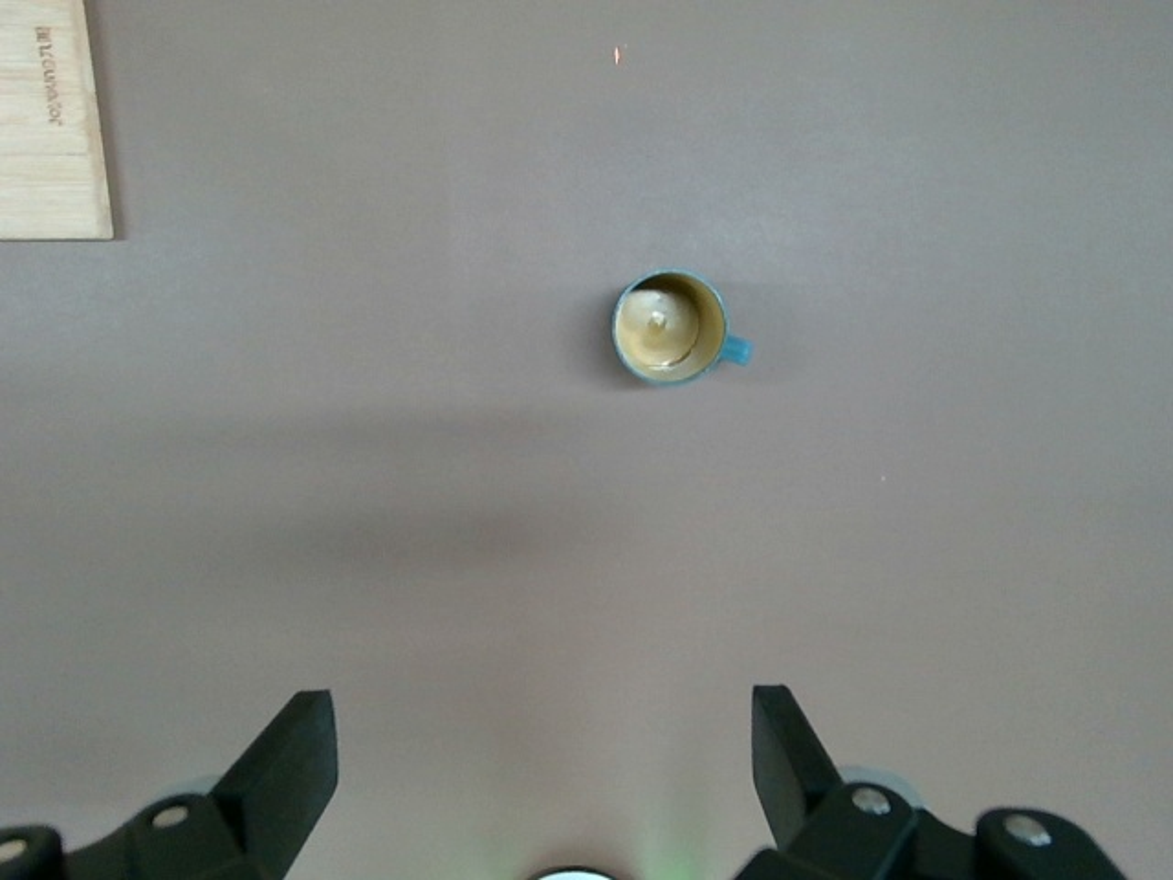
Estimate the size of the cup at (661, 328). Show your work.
Actual span ≈ 9.2 cm
Edge pixels: (614, 343), (724, 310)
Span in the image = √((724 - 614)² + (343 - 310)²) = 115 px
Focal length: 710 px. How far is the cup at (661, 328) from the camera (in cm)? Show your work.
Distance = focal length × actual span / span in the image = 710 × 9.2 / 115 = 56.8 cm
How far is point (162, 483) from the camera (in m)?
0.615
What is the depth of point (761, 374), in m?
0.595
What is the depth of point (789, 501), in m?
0.617
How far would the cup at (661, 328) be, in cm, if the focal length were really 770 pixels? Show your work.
Distance = focal length × actual span / span in the image = 770 × 9.2 / 115 = 61.6 cm
